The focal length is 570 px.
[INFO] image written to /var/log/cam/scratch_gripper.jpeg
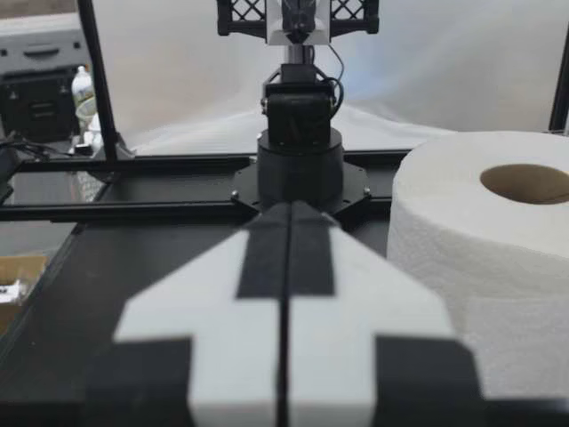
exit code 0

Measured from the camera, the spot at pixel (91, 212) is 81.2 cm away.
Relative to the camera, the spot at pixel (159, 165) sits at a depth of 97.4 cm.
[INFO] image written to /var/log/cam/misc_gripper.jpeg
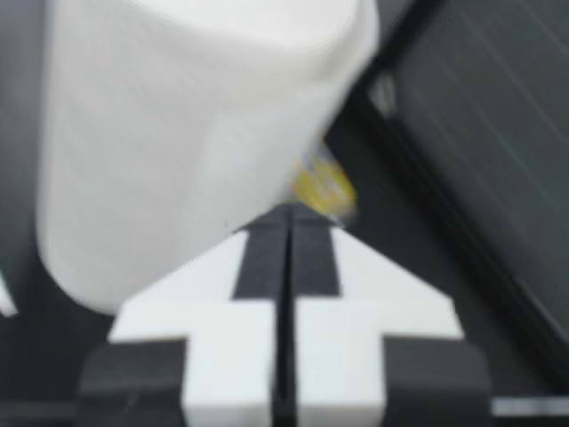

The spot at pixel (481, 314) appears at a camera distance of 54.9 cm.
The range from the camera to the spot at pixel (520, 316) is 56.0 cm.
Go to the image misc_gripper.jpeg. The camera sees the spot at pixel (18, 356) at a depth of 37.5 cm.
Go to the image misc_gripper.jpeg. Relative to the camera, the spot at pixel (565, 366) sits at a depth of 54.0 cm.
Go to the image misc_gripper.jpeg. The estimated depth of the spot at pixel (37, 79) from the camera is 49.2 cm.
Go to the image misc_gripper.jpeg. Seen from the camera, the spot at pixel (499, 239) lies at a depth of 59.8 cm.
